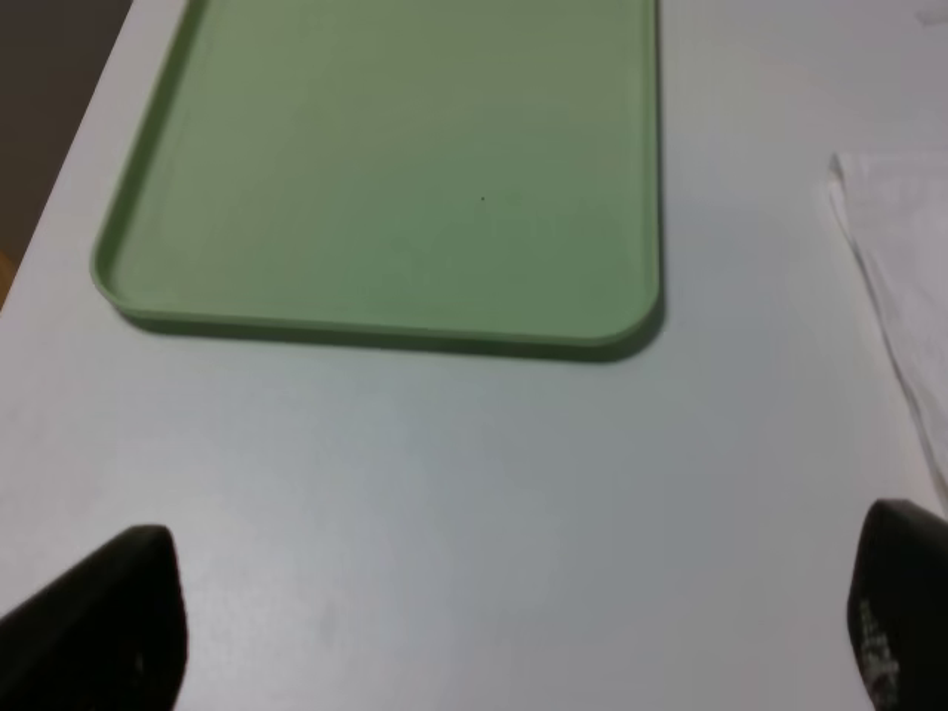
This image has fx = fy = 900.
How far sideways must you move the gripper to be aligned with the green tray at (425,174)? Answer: Should be 2.7 cm left.
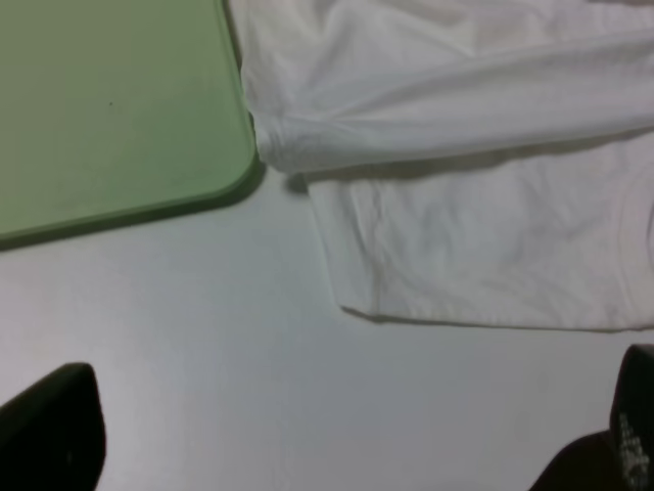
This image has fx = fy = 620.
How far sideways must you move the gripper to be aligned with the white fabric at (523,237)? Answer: Should be 10.6 cm right.
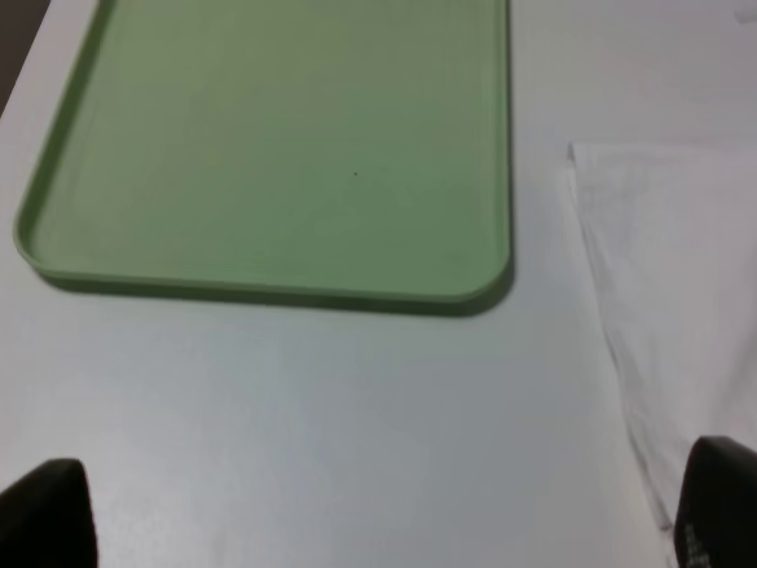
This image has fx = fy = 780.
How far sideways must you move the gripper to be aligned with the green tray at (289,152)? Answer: Should be 3.6 cm left.
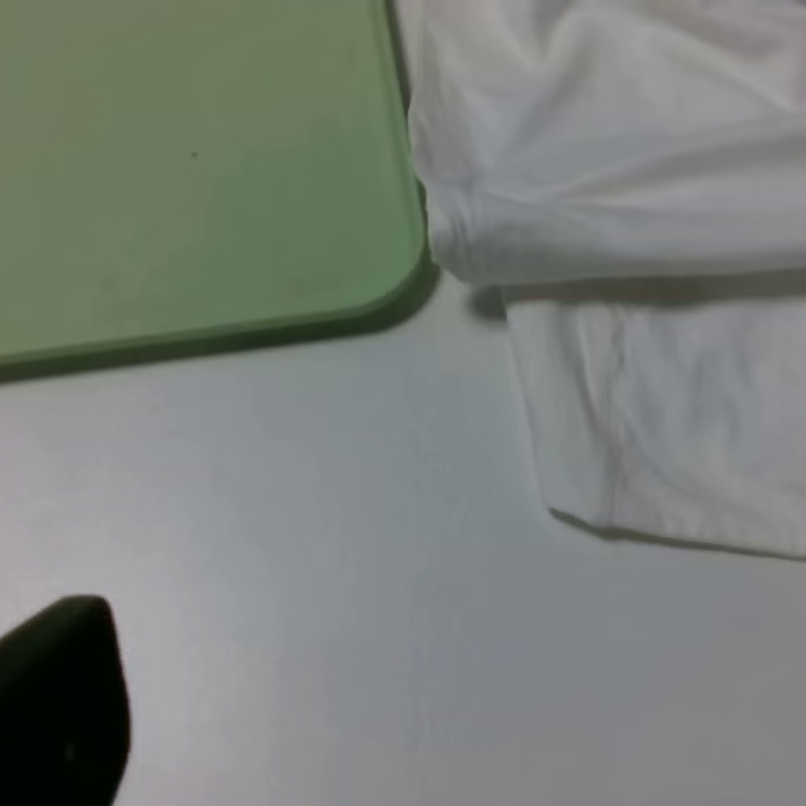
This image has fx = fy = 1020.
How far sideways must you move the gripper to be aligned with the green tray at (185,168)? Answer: Should be 11.1 cm left.
